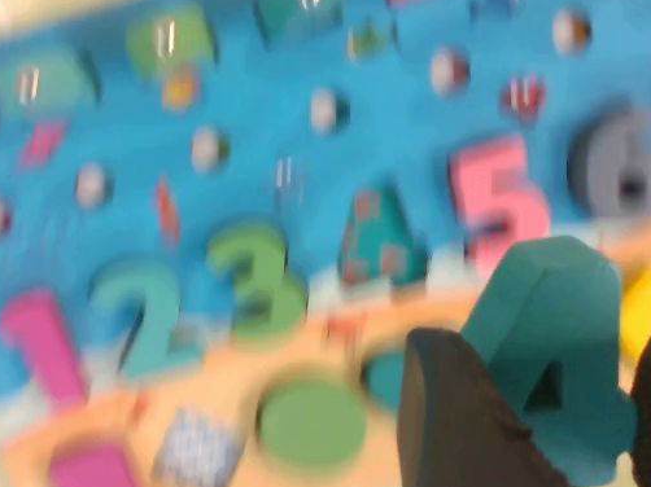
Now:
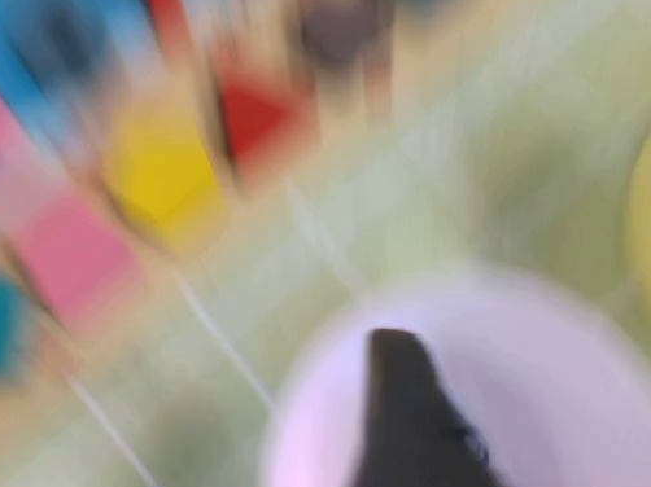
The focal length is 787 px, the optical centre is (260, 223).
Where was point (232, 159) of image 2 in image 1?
out of view
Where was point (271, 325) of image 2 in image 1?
out of view
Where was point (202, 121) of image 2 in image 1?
out of view
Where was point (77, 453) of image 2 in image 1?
out of view
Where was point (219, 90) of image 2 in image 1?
out of view
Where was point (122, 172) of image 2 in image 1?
[632, 309]
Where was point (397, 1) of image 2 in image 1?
out of view
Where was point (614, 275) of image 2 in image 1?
out of view
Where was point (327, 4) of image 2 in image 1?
out of view
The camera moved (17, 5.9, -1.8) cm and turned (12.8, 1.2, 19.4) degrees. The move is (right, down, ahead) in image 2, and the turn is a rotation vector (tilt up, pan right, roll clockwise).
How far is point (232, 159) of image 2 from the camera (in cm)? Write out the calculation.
Match in image 1: out of view, so can't triangulate
Estimated depth ≈ 26.7 cm
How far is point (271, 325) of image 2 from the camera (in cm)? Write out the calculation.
Match in image 1: out of view, so can't triangulate
Estimated depth ≈ 26.5 cm
